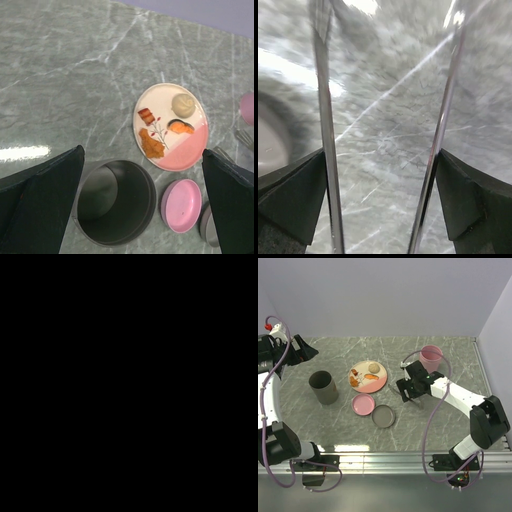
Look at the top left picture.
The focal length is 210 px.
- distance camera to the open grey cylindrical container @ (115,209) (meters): 0.377
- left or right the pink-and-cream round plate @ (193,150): right
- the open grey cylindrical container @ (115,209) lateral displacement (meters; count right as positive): -0.060
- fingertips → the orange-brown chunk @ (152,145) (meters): 0.269
